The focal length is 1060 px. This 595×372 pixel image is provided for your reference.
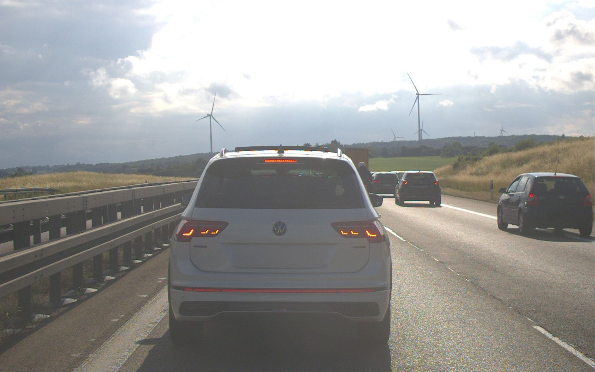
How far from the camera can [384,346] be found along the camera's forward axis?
7960mm

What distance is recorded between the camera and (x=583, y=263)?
16997 mm

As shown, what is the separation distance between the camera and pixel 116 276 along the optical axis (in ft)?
52.4

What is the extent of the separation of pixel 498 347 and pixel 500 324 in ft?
4.18

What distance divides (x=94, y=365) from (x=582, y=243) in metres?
15.2

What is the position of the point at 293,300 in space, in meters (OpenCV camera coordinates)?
(-0.02, 0.89, 8.03)

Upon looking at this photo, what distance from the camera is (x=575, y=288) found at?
13.2 meters

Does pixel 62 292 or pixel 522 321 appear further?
pixel 62 292

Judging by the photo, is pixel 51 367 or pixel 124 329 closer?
pixel 51 367

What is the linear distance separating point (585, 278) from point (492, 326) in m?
4.92

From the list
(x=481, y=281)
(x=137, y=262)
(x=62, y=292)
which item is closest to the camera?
(x=62, y=292)

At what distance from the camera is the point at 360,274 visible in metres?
7.99

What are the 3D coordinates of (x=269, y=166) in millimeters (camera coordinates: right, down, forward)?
(-207, -122, 8305)

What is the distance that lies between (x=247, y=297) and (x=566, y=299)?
5.64 metres

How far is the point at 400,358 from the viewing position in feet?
27.1

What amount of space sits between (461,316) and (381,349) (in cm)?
246

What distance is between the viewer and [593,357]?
8.53 m

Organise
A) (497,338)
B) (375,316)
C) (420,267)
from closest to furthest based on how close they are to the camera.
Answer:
(375,316)
(497,338)
(420,267)

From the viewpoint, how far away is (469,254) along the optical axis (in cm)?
1833

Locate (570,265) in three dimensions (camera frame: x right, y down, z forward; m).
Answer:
(4.25, 1.28, 16.39)

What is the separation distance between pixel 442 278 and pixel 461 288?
4.17ft

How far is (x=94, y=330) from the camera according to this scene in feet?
32.3

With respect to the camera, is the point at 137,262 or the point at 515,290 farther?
the point at 137,262
